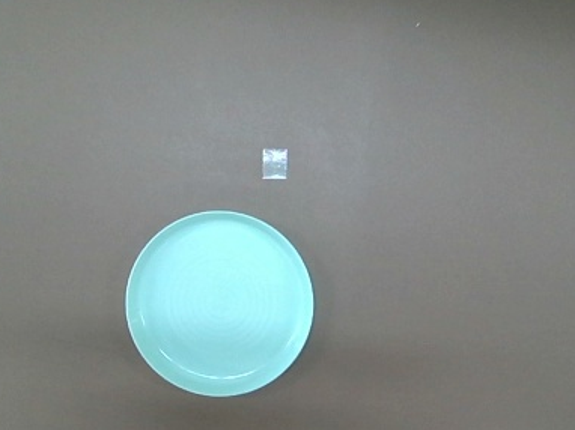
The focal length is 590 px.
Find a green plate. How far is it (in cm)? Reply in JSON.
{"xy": [217, 290], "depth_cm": 58.7}
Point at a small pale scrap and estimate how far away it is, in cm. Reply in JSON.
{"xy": [274, 158], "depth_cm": 57.9}
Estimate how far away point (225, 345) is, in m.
0.59
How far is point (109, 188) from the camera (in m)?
0.58
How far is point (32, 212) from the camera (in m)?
0.58
